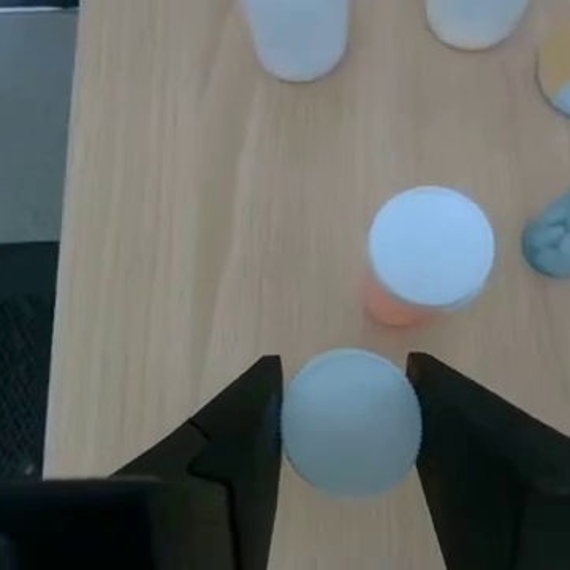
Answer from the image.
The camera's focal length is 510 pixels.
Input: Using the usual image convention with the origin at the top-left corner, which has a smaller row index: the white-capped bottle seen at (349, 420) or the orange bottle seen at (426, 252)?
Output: the orange bottle
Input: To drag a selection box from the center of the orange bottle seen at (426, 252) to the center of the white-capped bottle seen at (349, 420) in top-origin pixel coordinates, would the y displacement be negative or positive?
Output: positive
